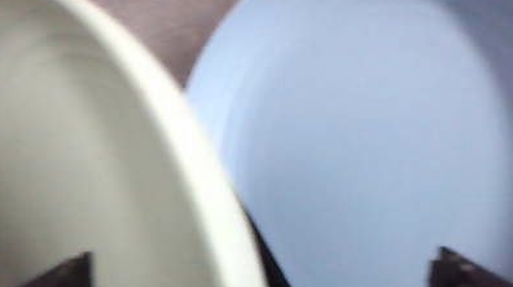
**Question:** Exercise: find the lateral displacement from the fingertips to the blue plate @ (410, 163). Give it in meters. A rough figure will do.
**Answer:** right: 0.06m

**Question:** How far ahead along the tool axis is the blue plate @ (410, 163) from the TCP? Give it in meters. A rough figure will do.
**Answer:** 0.11m

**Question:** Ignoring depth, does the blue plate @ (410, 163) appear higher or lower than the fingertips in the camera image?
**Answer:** higher

